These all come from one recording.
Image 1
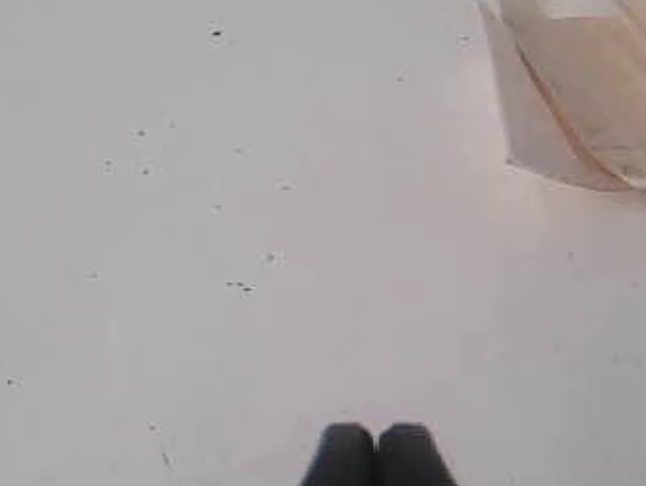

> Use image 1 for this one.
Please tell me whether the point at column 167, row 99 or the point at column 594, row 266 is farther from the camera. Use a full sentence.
Between the point at column 167, row 99 and the point at column 594, row 266, the more distant from the lens is the point at column 167, row 99.
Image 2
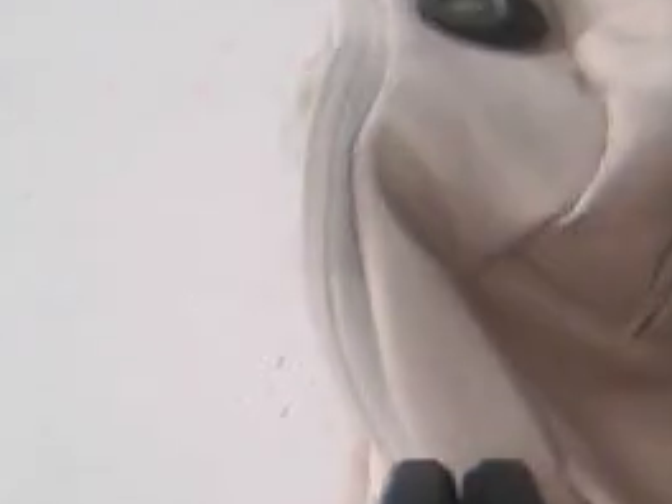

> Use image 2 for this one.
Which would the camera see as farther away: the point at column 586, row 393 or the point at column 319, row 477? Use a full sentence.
Of the point at column 586, row 393 and the point at column 319, row 477, the one farther from the camera is the point at column 319, row 477.
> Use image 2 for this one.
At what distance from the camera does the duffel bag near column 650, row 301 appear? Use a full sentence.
The estimated depth of the duffel bag near column 650, row 301 from the camera is 25.3 cm.
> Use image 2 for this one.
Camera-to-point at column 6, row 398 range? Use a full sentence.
The point at column 6, row 398 appears at a camera distance of 44.7 cm.
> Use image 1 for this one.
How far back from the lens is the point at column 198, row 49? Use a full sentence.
The point at column 198, row 49 lies at roughly 43.1 cm from the camera.
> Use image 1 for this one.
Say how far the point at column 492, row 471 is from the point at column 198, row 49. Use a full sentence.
The direct distance between the point at column 492, row 471 and the point at column 198, row 49 works out to 25.5 cm.
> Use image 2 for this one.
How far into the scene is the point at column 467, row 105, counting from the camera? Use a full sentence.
The distance between the lens and the point at column 467, row 105 is 24.6 cm.
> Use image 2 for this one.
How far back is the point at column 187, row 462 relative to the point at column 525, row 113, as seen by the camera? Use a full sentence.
The front-to-back separation from the point at column 525, row 113 back to the point at column 187, row 462 is 16.3 cm.
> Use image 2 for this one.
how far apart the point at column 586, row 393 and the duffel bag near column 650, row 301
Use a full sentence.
Going straight from the point at column 586, row 393 to the duffel bag near column 650, row 301 covers 2.6 cm.
